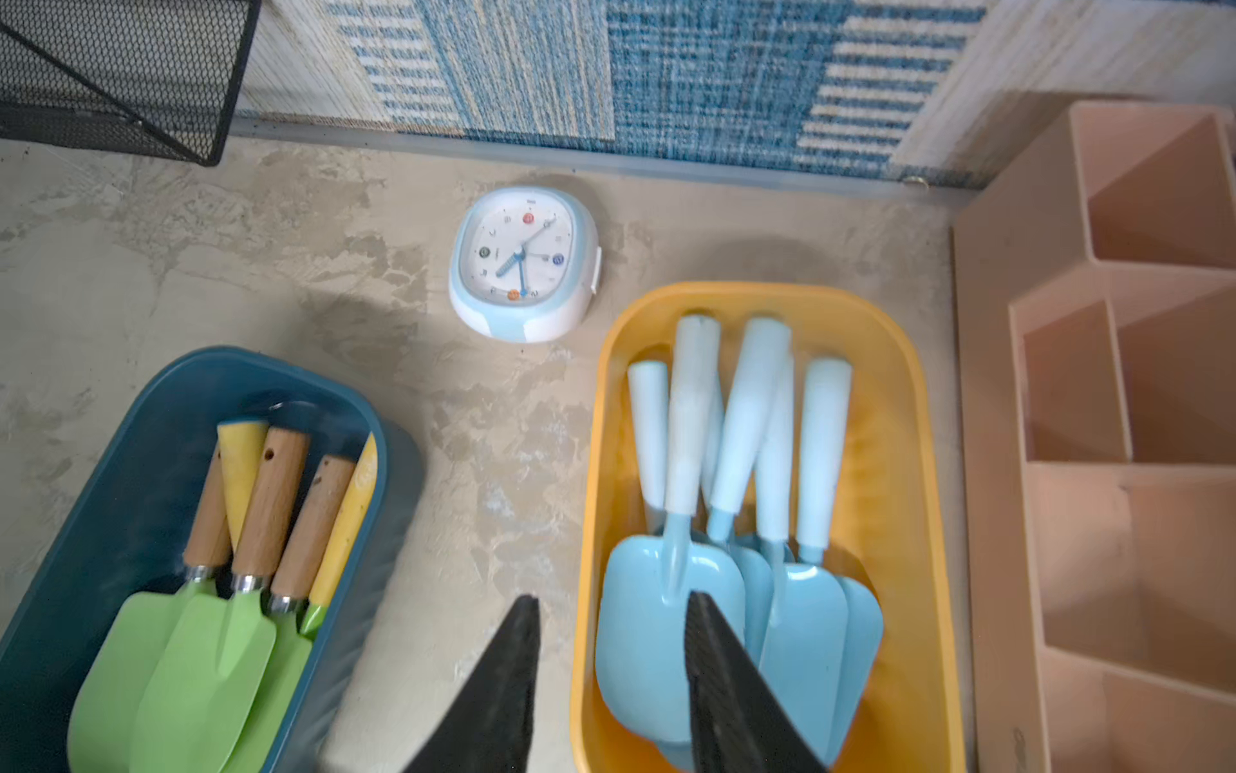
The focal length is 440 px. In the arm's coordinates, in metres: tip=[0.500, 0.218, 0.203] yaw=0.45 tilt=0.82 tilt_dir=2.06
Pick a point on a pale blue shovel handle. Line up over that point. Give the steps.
Pale blue shovel handle: pixel (830, 374)
Spot straight below the gripper: (624, 586)
Gap right in the picture ≈ 0.122 m
Gap up in the picture ≈ 0.109 m
Picture right, in the arm's axes = (cos(yaw), sin(yaw)) = (cos(0.45), sin(0.45)) = (0.900, 0.435)
Picture up, in the arm's axes = (-sin(yaw), cos(yaw)) = (-0.435, 0.900)
Move = gap right × picture right + gap up × picture up = 0.122 × (0.900, 0.435) + 0.109 × (-0.435, 0.900) = (0.062, 0.151) m
Target = tip + move = (0.500, 0.218) + (0.062, 0.151) = (0.562, 0.369) m
Distance to move = √(0.062² + 0.151²) = 0.163 m
Lined up already (within 0.02 m)? 0.163 ≥ 0.02, so no
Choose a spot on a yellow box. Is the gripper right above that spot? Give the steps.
Yellow box: pixel (886, 549)
Spot straight below the gripper: (624, 586)
Gap right in the picture ≈ 0.140 m
Gap up in the picture ≈ 0.018 m
Picture right, in the arm's axes = (cos(yaw), sin(yaw)) = (cos(0.45), sin(0.45)) = (0.900, 0.435)
Picture up, in the arm's axes = (-sin(yaw), cos(yaw)) = (-0.435, 0.900)
Move = gap right × picture right + gap up × picture up = 0.140 × (0.900, 0.435) + 0.018 × (-0.435, 0.900) = (0.118, 0.077) m
Target = tip + move = (0.500, 0.218) + (0.118, 0.077) = (0.618, 0.295) m
Distance to move = √(0.118² + 0.077²) = 0.141 m
Lined up (within 0.02 m)? 0.141 ≥ 0.02, so no
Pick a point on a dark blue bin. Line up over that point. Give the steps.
Dark blue bin: pixel (113, 554)
Spot straight below the gripper: (624, 586)
Gap right in the picture ≈ -0.304 m
Gap up in the picture ≈ 0.014 m
Picture right, in the arm's axes = (cos(yaw), sin(yaw)) = (cos(0.45), sin(0.45)) = (0.900, 0.435)
Picture up, in the arm's axes = (-sin(yaw), cos(yaw)) = (-0.435, 0.900)
Move = gap right × picture right + gap up × picture up = -0.304 × (0.900, 0.435) + 0.014 × (-0.435, 0.900) = (-0.280, -0.120) m
Target = tip + move = (0.500, 0.218) + (-0.280, -0.120) = (0.220, 0.098) m
Distance to move = √((-0.280)² + (-0.120)²) = 0.305 m
Lined up already (within 0.02 m)? 0.305 ≥ 0.02, so no
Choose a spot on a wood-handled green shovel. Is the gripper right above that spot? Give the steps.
Wood-handled green shovel: pixel (195, 706)
Spot straight below the gripper: (624, 586)
Gap right in the picture ≈ -0.240 m
Gap up in the picture ≈ -0.061 m
Picture right, in the arm's axes = (cos(yaw), sin(yaw)) = (cos(0.45), sin(0.45)) = (0.900, 0.435)
Picture up, in the arm's axes = (-sin(yaw), cos(yaw)) = (-0.435, 0.900)
Move = gap right × picture right + gap up × picture up = -0.240 × (0.900, 0.435) + (-0.061) × (-0.435, 0.900) = (-0.189, -0.159) m
Target = tip + move = (0.500, 0.218) + (-0.189, -0.159) = (0.311, 0.059) m
Distance to move = √((-0.189)² + (-0.159)²) = 0.247 m
Lined up (within 0.02 m)? 0.247 ≥ 0.02, so no
